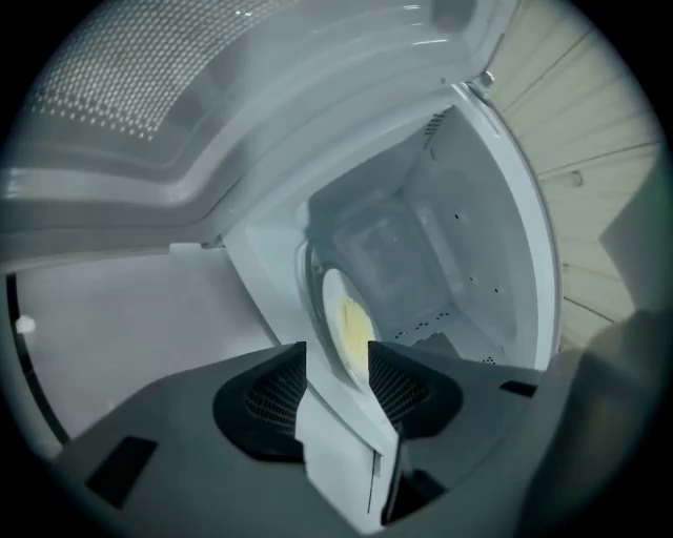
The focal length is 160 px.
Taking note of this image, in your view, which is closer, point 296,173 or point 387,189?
point 296,173

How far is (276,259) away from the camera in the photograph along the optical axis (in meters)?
0.121

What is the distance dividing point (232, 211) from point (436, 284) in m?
0.387

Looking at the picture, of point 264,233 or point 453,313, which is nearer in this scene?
point 264,233

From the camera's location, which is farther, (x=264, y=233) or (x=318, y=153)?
(x=264, y=233)

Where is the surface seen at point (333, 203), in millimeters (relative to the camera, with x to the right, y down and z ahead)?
(-6, -91, 218)

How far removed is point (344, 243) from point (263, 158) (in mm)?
297

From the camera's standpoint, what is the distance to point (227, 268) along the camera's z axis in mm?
122

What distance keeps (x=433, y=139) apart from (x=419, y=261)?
26.5cm

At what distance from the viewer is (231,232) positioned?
0.104 metres

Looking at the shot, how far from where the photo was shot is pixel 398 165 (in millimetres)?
160

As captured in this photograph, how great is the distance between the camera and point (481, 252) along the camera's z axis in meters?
0.168

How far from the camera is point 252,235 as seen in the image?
10.8 centimetres

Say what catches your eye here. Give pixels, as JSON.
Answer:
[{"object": "plate", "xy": [329, 299]}]

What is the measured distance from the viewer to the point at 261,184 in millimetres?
79

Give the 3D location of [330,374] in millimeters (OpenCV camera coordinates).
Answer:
(-6, 87, 113)

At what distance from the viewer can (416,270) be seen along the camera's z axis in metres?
0.336

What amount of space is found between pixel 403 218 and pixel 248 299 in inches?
12.62
